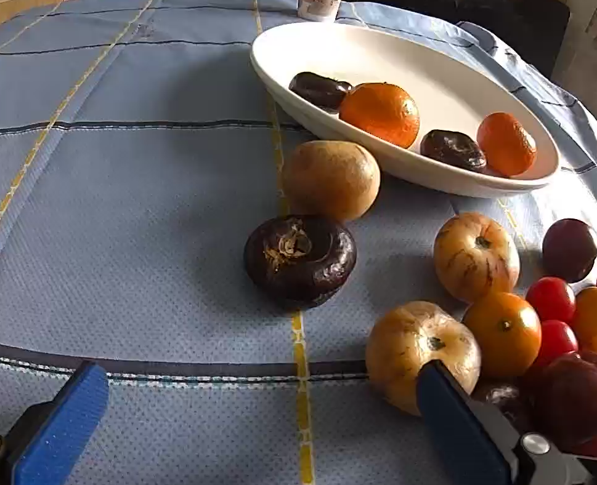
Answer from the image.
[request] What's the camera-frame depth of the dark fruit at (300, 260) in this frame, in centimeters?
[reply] 15.1 centimeters
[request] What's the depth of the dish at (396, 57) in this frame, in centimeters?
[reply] 35.3 centimeters
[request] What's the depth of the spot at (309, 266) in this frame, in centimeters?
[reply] 15.1 centimeters
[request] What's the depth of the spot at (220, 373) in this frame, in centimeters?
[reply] 13.2 centimeters
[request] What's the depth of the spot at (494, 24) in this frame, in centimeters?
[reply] 120.2 centimeters
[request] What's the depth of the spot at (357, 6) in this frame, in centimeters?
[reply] 53.1 centimeters
